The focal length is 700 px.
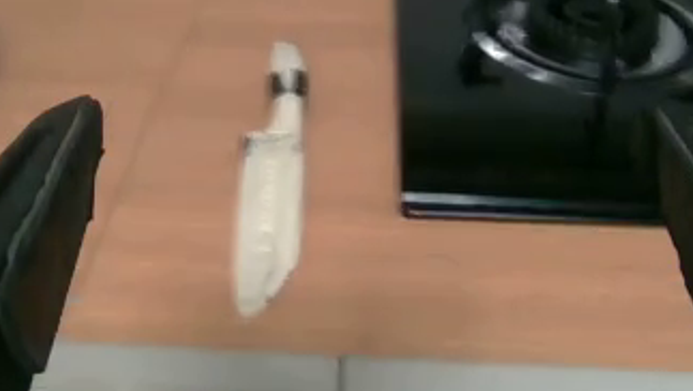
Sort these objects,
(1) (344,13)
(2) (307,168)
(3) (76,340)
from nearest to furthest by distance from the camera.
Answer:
(3) (76,340), (2) (307,168), (1) (344,13)

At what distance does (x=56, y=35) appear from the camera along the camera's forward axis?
625 mm

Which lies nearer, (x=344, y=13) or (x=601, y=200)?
(x=601, y=200)

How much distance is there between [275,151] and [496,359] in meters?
0.20

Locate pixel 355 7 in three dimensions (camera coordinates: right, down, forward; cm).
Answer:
(0.8, -18.4, 67.6)

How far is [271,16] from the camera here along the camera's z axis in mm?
663

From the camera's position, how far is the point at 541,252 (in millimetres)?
458

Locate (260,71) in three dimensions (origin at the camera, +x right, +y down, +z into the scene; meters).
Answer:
(-0.074, -0.106, 0.592)

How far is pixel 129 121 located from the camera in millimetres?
538

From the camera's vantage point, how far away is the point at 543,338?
41.6cm

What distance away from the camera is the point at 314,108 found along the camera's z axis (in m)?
0.56

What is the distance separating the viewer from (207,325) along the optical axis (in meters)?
0.41

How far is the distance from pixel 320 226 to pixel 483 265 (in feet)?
0.35

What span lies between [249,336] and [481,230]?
0.17 m

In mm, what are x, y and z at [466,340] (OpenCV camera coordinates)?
(68, 82, 413)

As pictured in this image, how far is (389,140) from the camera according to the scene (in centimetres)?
53.1

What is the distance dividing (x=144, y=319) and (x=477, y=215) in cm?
22.3

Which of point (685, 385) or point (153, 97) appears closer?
point (685, 385)

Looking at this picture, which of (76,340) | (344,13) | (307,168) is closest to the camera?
(76,340)

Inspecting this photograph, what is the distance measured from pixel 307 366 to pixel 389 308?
2.31 inches

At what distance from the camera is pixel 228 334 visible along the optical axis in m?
0.41

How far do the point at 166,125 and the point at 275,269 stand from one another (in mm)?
177

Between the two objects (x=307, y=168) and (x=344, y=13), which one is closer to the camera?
(x=307, y=168)
